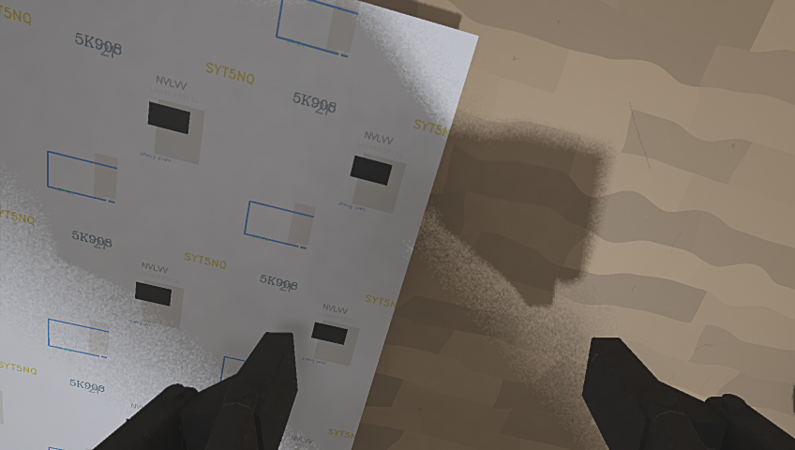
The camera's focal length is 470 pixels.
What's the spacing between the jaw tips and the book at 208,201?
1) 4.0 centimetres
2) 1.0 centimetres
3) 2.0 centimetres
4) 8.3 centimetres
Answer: 4
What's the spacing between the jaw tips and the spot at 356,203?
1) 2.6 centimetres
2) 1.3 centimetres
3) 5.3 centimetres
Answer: 3
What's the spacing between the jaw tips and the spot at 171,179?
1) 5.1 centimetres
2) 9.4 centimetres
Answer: 2
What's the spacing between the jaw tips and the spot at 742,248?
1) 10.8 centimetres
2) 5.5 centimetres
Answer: 1
